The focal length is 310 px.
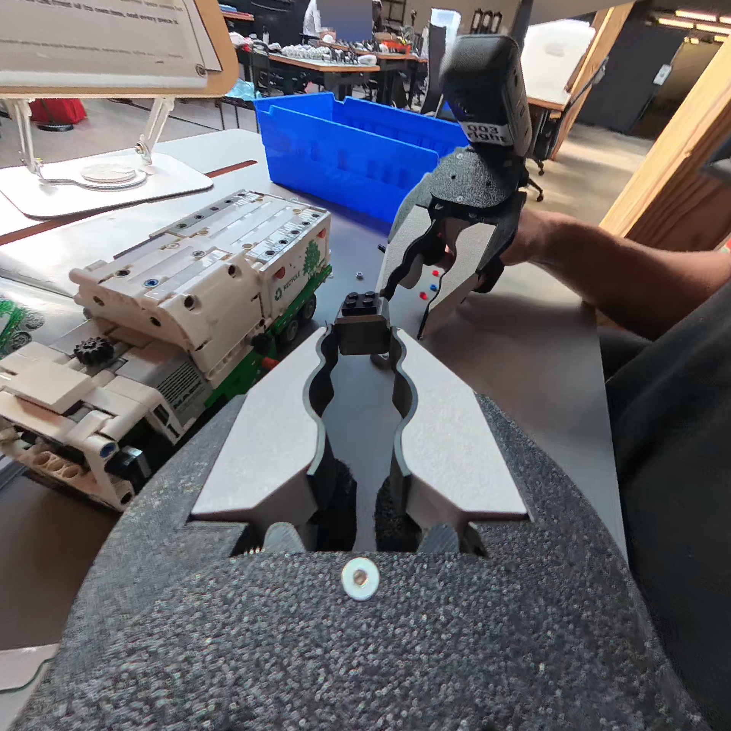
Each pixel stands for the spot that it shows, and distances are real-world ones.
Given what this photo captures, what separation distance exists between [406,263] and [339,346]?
154 millimetres

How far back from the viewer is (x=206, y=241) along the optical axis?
0.620ft

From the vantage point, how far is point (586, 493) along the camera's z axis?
207mm

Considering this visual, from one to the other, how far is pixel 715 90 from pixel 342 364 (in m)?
0.79

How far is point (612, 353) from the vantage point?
370mm

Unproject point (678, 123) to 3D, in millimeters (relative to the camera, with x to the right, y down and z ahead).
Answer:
(597, -462, 585)

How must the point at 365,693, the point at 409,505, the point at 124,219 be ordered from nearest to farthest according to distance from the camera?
the point at 365,693, the point at 409,505, the point at 124,219

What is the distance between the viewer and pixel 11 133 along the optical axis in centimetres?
240.3

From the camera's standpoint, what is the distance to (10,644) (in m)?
0.13

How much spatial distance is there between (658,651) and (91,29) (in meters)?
0.54

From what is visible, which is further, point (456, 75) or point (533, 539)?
point (456, 75)

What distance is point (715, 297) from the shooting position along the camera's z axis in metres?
0.22

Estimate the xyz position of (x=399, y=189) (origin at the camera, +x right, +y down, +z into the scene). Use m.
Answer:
(0.047, -0.238, 0.415)

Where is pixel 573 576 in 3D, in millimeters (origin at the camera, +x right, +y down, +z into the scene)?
(36, 37, 54)

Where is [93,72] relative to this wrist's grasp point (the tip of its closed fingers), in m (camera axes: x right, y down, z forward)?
(-0.265, -0.272, 0.147)

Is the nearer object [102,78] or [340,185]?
[102,78]

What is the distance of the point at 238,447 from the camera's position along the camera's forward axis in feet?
0.26

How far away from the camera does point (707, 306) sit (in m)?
0.22

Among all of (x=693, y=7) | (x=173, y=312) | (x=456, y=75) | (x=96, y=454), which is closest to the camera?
(x=96, y=454)

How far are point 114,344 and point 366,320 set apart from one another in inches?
4.81

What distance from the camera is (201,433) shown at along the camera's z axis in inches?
3.19

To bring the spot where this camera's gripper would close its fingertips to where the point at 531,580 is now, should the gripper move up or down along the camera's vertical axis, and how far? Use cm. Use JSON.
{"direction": "down", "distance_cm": 5.1}

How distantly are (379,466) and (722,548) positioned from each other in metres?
0.18

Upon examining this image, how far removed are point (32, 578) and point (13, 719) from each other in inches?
1.96

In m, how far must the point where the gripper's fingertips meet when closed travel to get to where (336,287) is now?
0.19

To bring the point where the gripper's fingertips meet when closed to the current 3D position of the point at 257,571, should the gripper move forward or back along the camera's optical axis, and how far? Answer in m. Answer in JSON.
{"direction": "back", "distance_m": 0.102}
